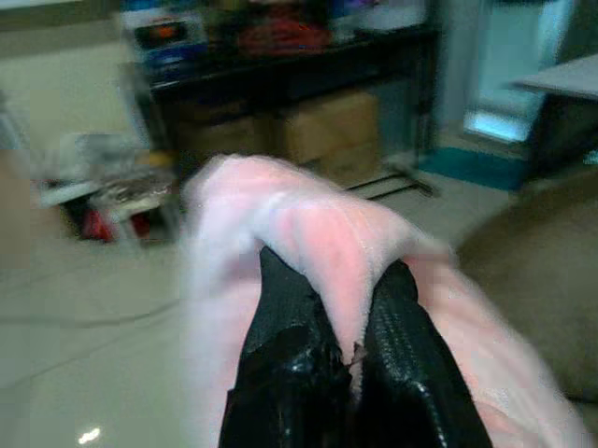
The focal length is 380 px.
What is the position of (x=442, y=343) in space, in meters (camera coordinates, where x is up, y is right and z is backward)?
(-0.020, 0.023, -0.061)

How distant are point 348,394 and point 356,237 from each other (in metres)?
0.026

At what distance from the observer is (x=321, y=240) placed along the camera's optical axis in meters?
0.069

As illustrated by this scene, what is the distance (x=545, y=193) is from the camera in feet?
1.802

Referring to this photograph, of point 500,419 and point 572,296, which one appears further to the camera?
point 572,296

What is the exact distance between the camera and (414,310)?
6.4 centimetres

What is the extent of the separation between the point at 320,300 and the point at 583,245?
56.4cm

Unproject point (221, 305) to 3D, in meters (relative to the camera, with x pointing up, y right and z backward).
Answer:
(-0.027, -0.026, -0.122)

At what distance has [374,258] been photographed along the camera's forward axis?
0.068 metres

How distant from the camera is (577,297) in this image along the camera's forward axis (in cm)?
49.8

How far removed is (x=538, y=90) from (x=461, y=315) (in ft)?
2.940

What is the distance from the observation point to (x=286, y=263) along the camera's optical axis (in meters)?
0.077

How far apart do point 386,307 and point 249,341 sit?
2.4 centimetres

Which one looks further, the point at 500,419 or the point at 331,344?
the point at 500,419

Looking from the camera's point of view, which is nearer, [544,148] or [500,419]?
[500,419]

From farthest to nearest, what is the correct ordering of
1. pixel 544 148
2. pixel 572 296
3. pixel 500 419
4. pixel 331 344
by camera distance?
pixel 544 148
pixel 572 296
pixel 500 419
pixel 331 344

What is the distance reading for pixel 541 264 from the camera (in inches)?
19.86

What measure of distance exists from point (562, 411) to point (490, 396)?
0.032 m

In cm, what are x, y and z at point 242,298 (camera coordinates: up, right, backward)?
(-2.3, -1.8, -11.4)

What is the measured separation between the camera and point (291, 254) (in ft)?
0.243

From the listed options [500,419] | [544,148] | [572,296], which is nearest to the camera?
[500,419]

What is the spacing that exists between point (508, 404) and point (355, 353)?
2.45 inches

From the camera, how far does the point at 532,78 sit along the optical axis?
0.836 meters
